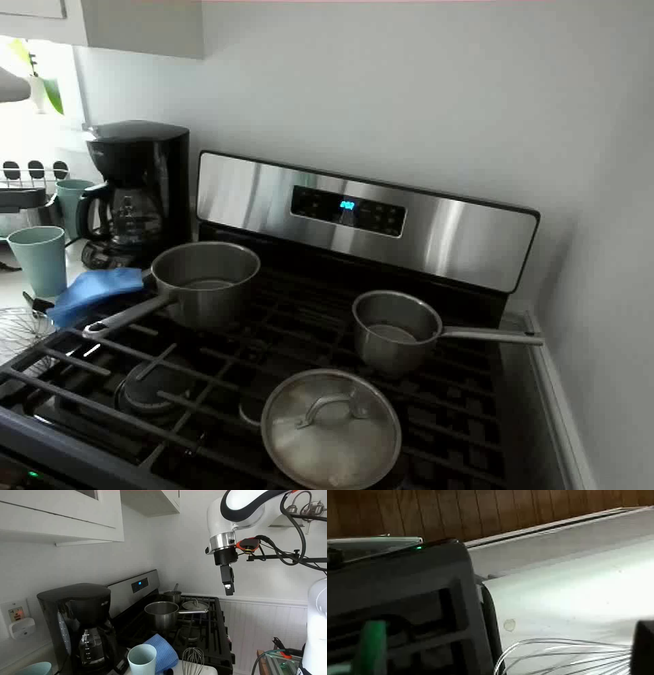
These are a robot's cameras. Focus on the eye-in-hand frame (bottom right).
camera to pixel 348,494 distance pls
Use centimetres. -> 127.0
What distance separates pixel 427,528 from the camera in centimetres? -> 135.9
Depth to pixel 411,609, please. Use centimetres. -> 42.3
Check whether the distance from the camera to pixel 408,647 exceeds 21 cm. -> Yes.
What's the depth of pixel 430,616 in this frame in centimetres? -> 42.8
How far from the camera would you say pixel 553,613 is in centimetres? -> 49.8
How far away does pixel 496,497 sit from the point where this was shot in centimetres? -> 142.5
Compute the norm of the vector from pixel 427,528 to pixel 411,609. Use centimetres. -> 96.0
